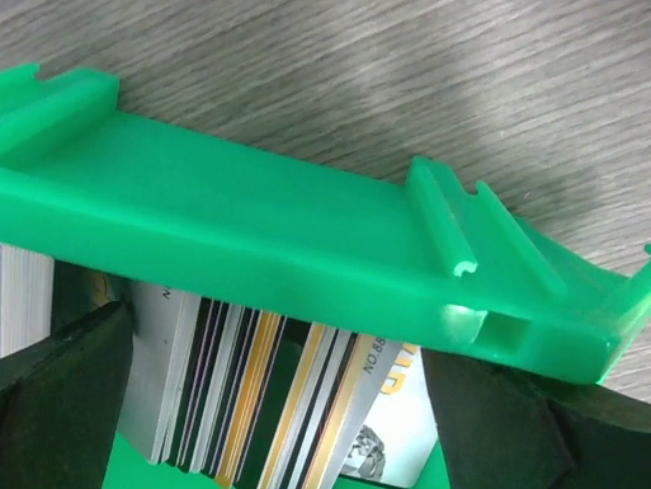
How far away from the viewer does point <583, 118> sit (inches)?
roughly 5.8 inches
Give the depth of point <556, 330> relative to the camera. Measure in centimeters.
roughly 8.0 centimeters
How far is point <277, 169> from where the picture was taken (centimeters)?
roughly 13.2 centimeters
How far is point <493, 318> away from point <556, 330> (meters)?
roughly 0.009 meters
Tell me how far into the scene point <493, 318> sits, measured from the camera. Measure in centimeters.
roughly 8.3 centimeters
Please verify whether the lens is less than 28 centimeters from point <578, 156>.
yes
